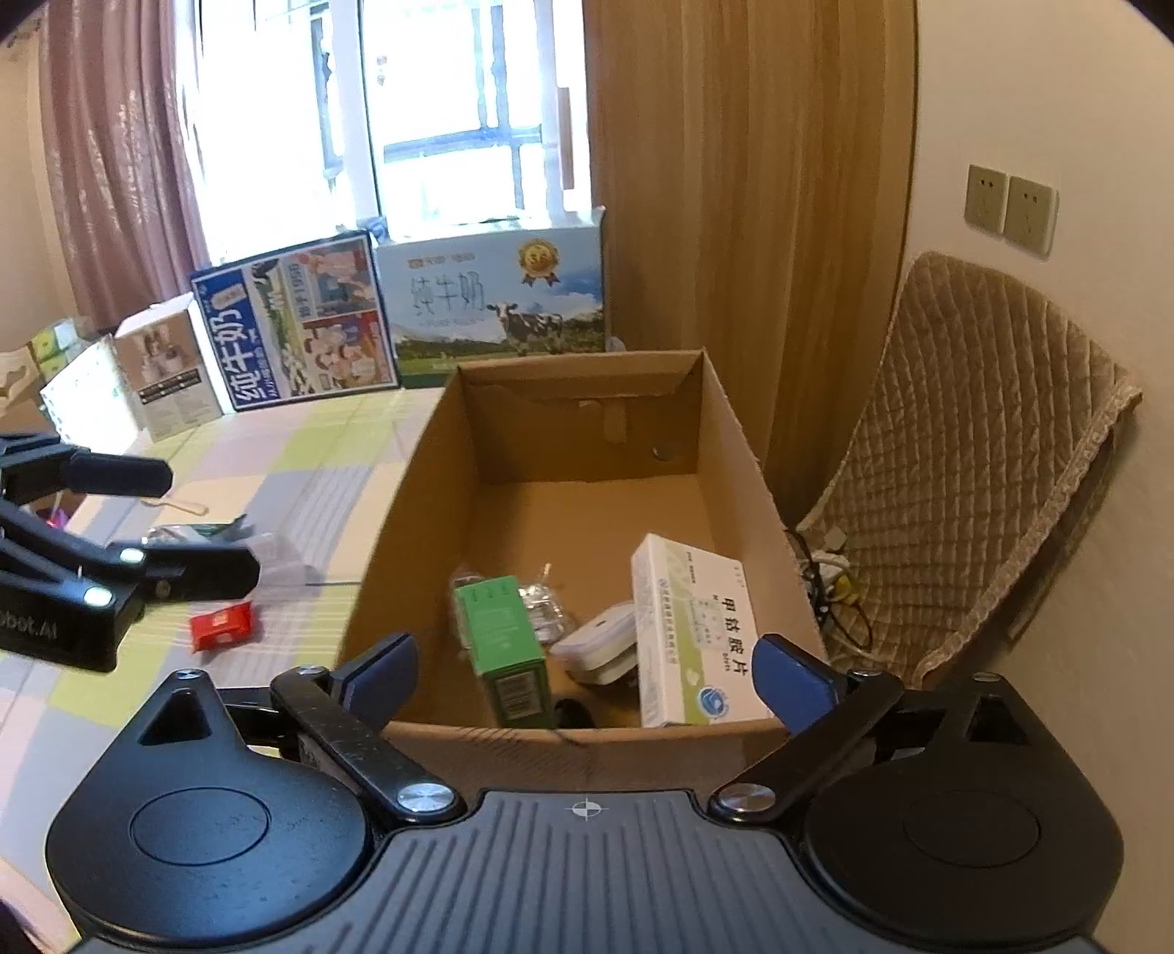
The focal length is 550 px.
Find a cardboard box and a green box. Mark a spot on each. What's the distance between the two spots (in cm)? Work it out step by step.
Cardboard box: pixel (519, 286), depth ≈ 58.7 cm
Green box: pixel (507, 657), depth ≈ 23.3 cm
Offset across the image ≈ 31.9 cm
Depth offset = 58.7 − 23.3 = 35.4 cm
Total distance = √(offset across the image² + depth offset²) = √(31.9² + 35.4²) = 47.7 cm
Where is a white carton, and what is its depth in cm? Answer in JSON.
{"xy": [695, 617], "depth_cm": 29.4}
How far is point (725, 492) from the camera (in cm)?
38.7
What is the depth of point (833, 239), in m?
0.69
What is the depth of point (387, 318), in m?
0.62
